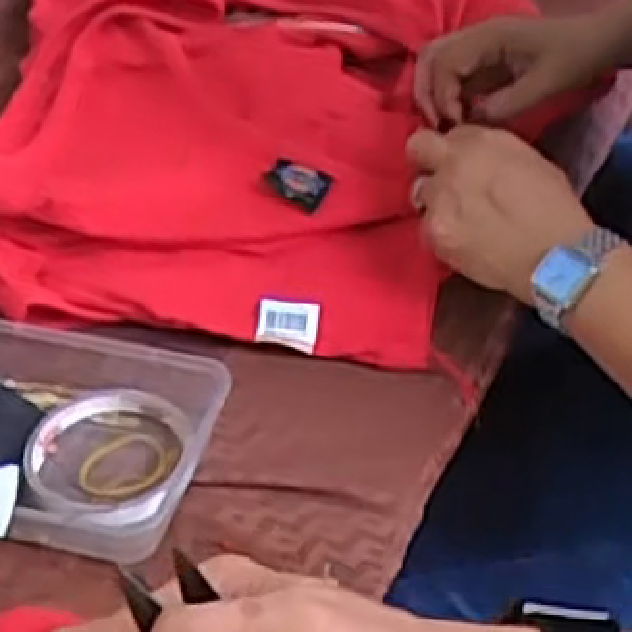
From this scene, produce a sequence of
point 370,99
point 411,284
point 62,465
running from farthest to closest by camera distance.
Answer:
point 370,99
point 411,284
point 62,465

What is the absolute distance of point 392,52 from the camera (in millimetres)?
871

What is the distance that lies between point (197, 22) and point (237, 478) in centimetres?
37.8

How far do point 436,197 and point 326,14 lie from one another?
27.9 centimetres

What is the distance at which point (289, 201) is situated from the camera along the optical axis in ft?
2.395

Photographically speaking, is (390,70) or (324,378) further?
(390,70)

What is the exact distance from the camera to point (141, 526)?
571 millimetres

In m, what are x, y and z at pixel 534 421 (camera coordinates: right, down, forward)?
(0.132, 0.063, 0.733)

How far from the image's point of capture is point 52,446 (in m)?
0.616

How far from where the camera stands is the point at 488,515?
0.743 metres

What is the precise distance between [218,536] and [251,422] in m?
0.075

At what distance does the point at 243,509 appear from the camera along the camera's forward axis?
60.1cm

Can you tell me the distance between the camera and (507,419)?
73.6 cm

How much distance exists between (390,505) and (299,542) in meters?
0.051

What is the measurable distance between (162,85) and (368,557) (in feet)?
1.191

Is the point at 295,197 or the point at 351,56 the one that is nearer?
the point at 295,197

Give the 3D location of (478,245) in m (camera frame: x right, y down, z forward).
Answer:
(0.087, -0.038, 0.651)

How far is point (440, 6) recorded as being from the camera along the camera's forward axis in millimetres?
903

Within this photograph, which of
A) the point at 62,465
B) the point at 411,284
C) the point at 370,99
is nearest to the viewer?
the point at 62,465

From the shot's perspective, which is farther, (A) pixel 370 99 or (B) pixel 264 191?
(A) pixel 370 99

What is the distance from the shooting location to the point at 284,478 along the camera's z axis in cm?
61.3

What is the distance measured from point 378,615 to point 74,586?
0.259 m

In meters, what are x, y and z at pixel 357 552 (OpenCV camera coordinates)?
(0.020, 0.113, 0.582)
